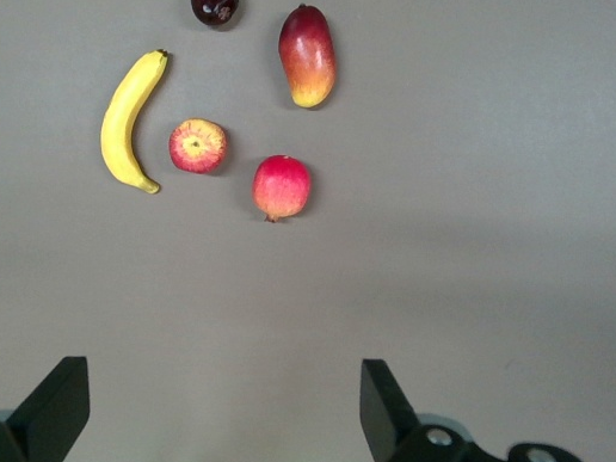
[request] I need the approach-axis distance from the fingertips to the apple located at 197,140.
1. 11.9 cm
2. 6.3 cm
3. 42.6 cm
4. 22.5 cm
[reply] 3. 42.6 cm
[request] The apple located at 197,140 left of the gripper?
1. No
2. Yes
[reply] 2. Yes
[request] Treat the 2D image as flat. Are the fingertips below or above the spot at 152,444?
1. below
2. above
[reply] 2. above
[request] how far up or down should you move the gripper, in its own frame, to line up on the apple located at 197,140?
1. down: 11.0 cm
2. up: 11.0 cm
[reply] 2. up: 11.0 cm
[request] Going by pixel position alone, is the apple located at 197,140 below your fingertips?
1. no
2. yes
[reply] 1. no
